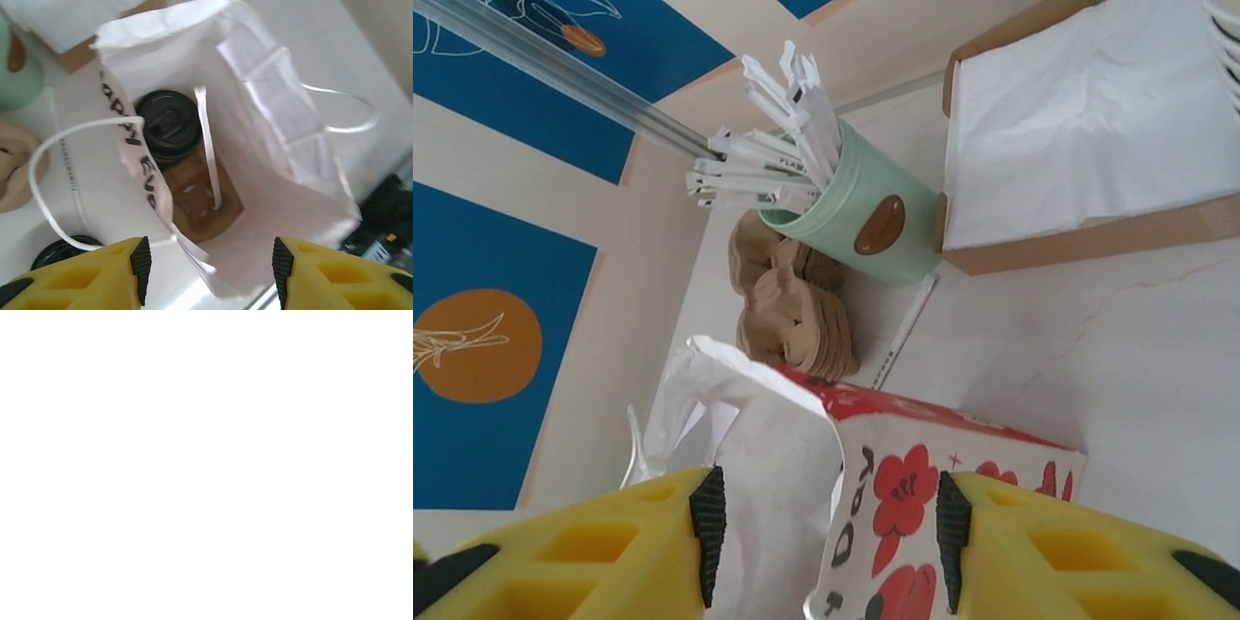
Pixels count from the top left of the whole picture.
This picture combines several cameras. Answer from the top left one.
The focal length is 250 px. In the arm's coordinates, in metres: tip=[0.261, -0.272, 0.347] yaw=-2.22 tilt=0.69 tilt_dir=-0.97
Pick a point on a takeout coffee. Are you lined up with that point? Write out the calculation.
Takeout coffee: at (168, 125)
Going straight down, the gripper lands at: (182, 231)
Gap right in the picture ~ 0.001 m
Gap up in the picture ~ 0.110 m
Picture right, in the arm's axes = (cos(yaw), sin(yaw)) = (cos(-2.22), sin(-2.22)) = (-0.605, -0.797)
Picture up, in the arm's axes = (-sin(yaw), cos(yaw)) = (0.797, -0.605)
Move = gap right * picture right + gap up * picture up = 0.001 * (-0.605, -0.797) + 0.110 * (0.797, -0.605) = (0.087, -0.067) m
Goal = tip + move = (0.261, -0.272) + (0.087, -0.067) = (0.348, -0.339) m
Length of the move = sqrt(0.087**2 + (-0.067)**2) = 0.110 m
Lined up (within 0.02 m)? 0.110 >= 0.02, so no
